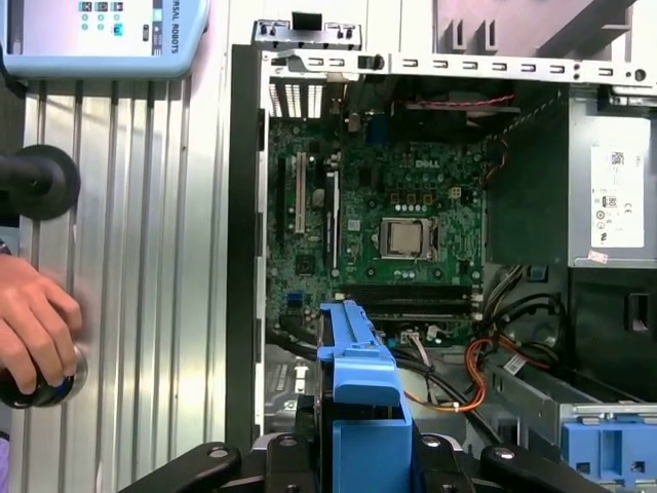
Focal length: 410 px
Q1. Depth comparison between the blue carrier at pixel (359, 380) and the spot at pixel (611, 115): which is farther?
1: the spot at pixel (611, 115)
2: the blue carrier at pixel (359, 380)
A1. 1

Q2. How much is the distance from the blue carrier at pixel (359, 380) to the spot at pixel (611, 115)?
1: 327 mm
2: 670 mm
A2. 1

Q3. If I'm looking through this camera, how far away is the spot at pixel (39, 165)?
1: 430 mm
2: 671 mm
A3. 1

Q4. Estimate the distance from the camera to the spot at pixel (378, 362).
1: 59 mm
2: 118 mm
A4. 2

